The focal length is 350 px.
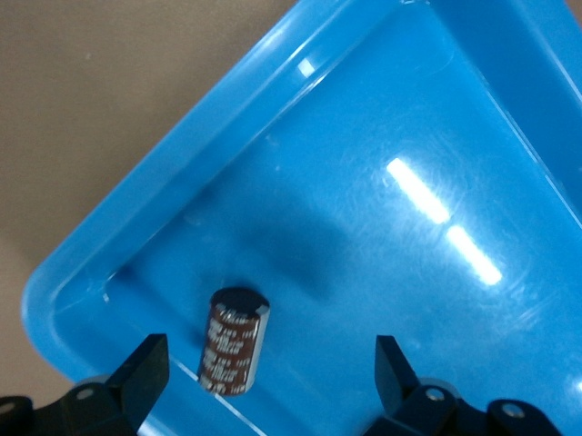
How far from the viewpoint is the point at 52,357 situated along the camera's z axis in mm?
165

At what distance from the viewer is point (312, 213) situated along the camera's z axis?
0.570 ft

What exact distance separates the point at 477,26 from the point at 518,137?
0.055 meters

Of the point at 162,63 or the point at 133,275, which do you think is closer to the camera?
the point at 162,63

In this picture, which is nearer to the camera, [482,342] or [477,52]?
[477,52]

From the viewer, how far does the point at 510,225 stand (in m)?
0.177

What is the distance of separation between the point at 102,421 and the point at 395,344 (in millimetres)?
103

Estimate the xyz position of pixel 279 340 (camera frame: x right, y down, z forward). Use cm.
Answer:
(-0.8, 6.5, 19.5)

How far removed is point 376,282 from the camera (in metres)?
0.184

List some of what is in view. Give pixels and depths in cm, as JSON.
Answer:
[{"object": "brown capacitor", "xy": [234, 340], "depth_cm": 16.3}, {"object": "tray floor", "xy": [382, 181], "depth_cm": 17.0}]

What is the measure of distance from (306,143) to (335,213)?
0.036 metres

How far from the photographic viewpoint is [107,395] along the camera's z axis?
104mm

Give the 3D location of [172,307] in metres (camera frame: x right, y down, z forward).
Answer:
(-0.065, 0.046, 0.188)

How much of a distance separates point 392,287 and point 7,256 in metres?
0.203

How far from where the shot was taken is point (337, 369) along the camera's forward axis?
200mm

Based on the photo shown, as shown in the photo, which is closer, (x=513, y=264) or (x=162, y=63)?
(x=162, y=63)

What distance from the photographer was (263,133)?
162 millimetres

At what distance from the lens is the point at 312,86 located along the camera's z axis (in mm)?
157
